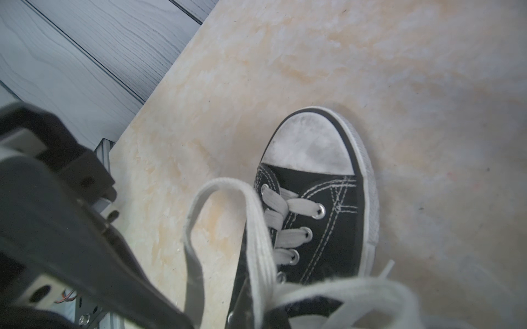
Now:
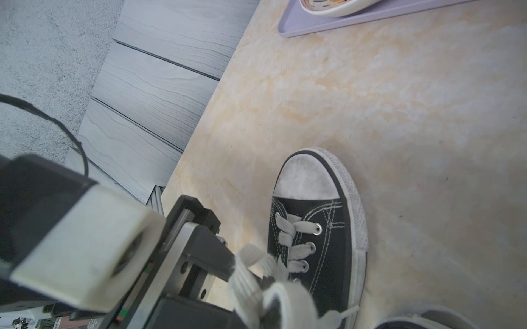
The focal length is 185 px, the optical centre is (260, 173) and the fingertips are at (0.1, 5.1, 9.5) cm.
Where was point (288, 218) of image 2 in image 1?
[281, 192]
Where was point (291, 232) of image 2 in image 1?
[282, 211]
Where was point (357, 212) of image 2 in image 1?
[373, 195]
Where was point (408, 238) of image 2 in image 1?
[429, 236]
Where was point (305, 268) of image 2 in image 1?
[294, 260]
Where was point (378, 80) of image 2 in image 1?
[410, 43]
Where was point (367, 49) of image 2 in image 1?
[399, 5]
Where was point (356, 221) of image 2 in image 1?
[372, 207]
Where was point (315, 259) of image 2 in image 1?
[310, 249]
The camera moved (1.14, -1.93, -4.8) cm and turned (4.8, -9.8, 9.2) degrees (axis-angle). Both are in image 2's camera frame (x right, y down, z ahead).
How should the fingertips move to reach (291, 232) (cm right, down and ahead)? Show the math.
Same point in image 1: (282, 211)
Lens distortion: small
Without the rotation = (282, 211) rotated by (-4.8, 9.8, -9.2) degrees = (323, 222)
Parallax in x = 323 - 291 = 32 px
Pixels from centre = 323 - 260 = 63 px
Depth = (focal length · move right - pixels from centre · move ahead) / parallax = (185 · 1.14 - 63 · (-4.8)) / 32 = (210.9 - (-302.4)) / 32 = 513.3 / 32 = 16.0 cm
Right of the camera ≈ 2.7 cm
Down from the camera ≈ 4.7 cm
Offset = (right, down, depth) - fingertips = (2.7, 4.7, 16.0) - (0.1, 5.1, 9.5) = (2.6, -0.4, 6.5) cm
Between the fingers? no
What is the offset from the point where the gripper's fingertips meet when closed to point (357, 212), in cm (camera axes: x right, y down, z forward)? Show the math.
Same point in image 1: (373, 195)
Lens distortion: small
Without the rotation = (373, 195) rotated by (-4.8, 9.8, -9.2) degrees = (427, 191)
Parallax in x = 427 - 357 = 70 px
Pixels from centre = 427 - 260 = 167 px
Depth = (focal length · move right - pixels from centre · move ahead) / parallax = (185 · 1.14 - 167 · (-4.8)) / 70 = (210.9 - (-801.6)) / 70 = 1012.5 / 70 = 14.5 cm
Right of the camera ≈ 7.7 cm
Down from the camera ≈ 2.8 cm
Offset = (right, down, depth) - fingertips = (7.7, 2.8, 14.5) - (0.1, 5.1, 9.5) = (7.6, -2.3, 5.0) cm
Between the fingers? no
